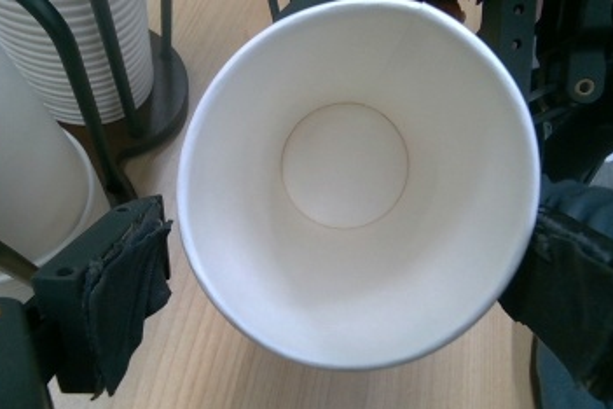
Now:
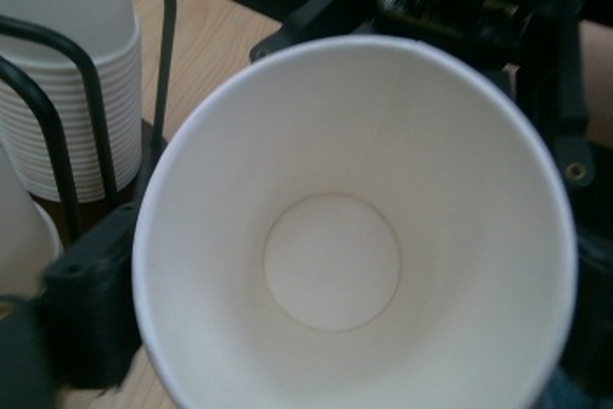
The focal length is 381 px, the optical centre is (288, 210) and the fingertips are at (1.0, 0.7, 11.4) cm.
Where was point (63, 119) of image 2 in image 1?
[77, 38]
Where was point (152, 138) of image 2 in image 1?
[162, 51]
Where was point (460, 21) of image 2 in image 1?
out of view
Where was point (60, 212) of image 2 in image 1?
[86, 133]
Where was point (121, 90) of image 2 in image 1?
[127, 6]
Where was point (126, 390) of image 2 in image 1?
[172, 298]
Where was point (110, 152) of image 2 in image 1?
[126, 69]
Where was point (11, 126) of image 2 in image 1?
[18, 47]
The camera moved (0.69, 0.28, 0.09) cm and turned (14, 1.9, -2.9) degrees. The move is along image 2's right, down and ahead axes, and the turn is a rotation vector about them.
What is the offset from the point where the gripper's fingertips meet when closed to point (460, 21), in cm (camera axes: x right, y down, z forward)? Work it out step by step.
Match in image 1: out of view, so can't triangulate
Estimated depth: about 13.0 cm
Right of the camera = (x - centre x) * depth / focal length = (460 - 288) * 13.0 / 381 = 5.9 cm
Down from the camera = (y - centre y) * depth / focal length = (21 - 210) * 13.0 / 381 = -6.4 cm
Offset = (right, down, depth) - fingertips = (5.9, -6.4, 13.0) - (1.0, 0.7, 11.4) = (4.9, -7.1, 1.6) cm
Is that point where the fingertips would close? no
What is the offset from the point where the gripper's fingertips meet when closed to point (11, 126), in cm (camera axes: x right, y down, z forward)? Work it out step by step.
Match in image 1: (18, 47)
Lens distortion: small
Corrected for the turn = (18, 47) rotated by (-14, -1.9, 2.9) degrees = (26, 133)
Parallax in x = 26 - 11 = 15 px
Pixels from centre = 26 - 288 = -262 px
Depth = (focal length * move right - pixels from centre * move ahead) / parallax = (381 * 0.69 - (-262) * 0.09) / 15 = (262.89 - (-23.58)) / 15 = 286.47 / 15 = 19.1 cm
Right of the camera: about -14.1 cm
Down from the camera: about -4.2 cm
Offset = (right, down, depth) - fingertips = (-14.1, -4.2, 19.1) - (1.0, 0.7, 11.4) = (-15.1, -4.9, 7.7) cm
Is that point where the fingertips would close? no
